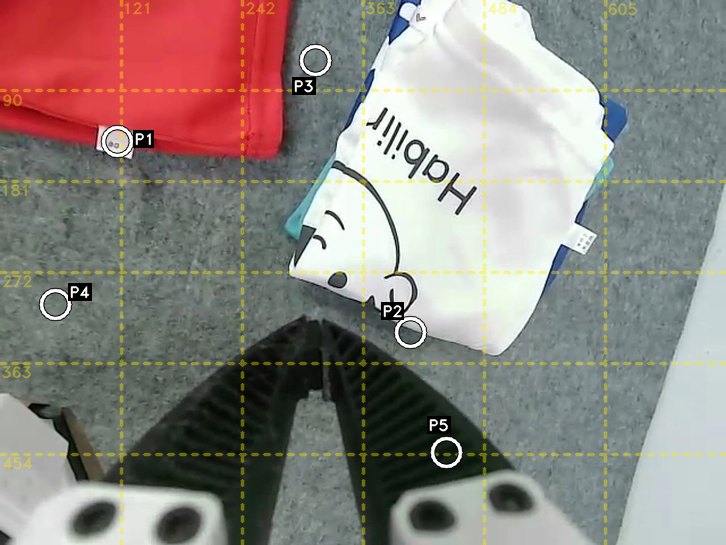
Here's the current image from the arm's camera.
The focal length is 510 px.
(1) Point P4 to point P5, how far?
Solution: 23.4 cm
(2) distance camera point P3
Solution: 28.7 cm
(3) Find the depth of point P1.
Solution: 24.0 cm
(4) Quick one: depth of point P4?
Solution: 25.4 cm
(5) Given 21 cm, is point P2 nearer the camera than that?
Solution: No
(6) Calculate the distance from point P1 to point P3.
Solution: 11.5 cm
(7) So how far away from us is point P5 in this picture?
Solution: 8.7 cm
